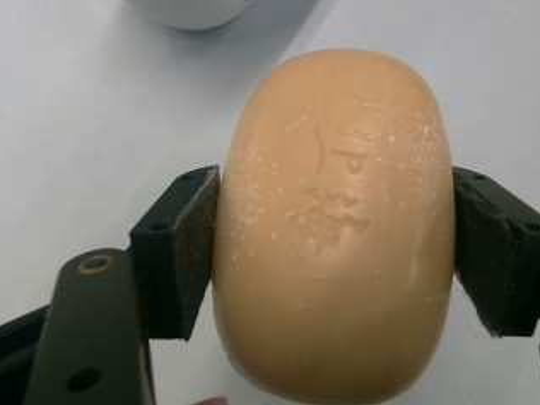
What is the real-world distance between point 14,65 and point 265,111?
0.181m

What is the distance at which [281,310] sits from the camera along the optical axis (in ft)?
0.246

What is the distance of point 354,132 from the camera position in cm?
8.1

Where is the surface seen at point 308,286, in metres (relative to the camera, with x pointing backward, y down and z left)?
(-0.074, 0.017, -0.008)

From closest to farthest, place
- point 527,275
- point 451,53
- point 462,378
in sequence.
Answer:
point 527,275 → point 462,378 → point 451,53

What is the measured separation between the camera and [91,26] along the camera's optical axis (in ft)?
0.682

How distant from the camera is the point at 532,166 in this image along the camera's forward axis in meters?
0.169

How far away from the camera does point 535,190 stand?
0.547 feet

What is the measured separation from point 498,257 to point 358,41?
0.500 ft

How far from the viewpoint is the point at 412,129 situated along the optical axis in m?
0.083

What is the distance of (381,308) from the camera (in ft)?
0.239

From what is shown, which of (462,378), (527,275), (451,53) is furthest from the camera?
(451,53)

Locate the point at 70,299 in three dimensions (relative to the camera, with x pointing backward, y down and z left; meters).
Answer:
(-0.066, 0.016, 0.033)

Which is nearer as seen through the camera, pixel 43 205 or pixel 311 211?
pixel 311 211

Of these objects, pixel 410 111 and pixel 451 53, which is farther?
pixel 451 53

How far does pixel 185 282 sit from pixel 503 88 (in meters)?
0.185

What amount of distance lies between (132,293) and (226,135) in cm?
12.9

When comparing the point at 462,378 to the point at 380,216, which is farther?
the point at 462,378

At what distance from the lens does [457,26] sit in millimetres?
186

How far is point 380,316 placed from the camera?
0.238ft

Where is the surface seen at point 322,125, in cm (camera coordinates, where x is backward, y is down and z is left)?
(-8.3, -1.7, -1.2)

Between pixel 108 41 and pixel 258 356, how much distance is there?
191mm

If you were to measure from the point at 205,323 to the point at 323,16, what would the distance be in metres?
0.167
